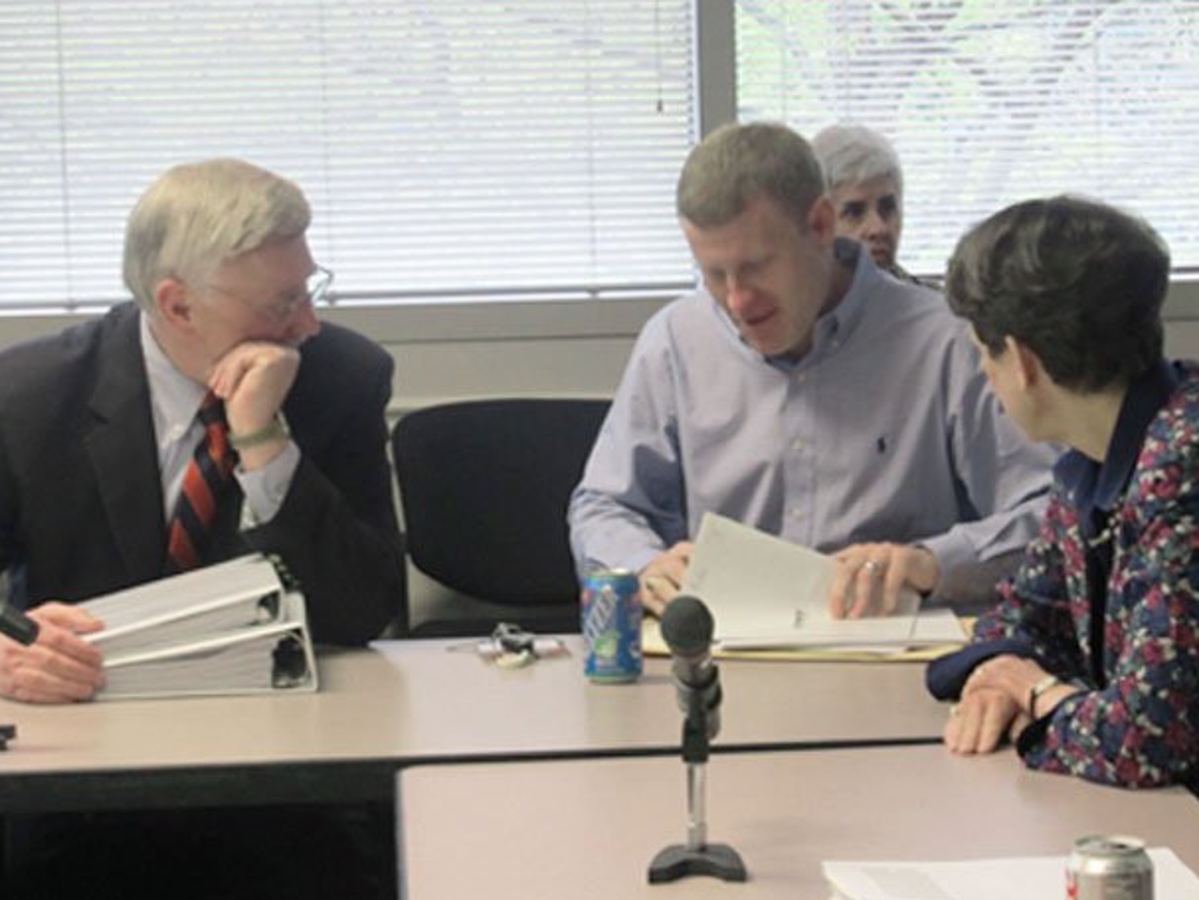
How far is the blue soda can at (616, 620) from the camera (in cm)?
252.0
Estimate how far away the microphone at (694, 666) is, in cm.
170.2
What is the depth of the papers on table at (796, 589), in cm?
271.5
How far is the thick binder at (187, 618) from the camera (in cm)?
250.4
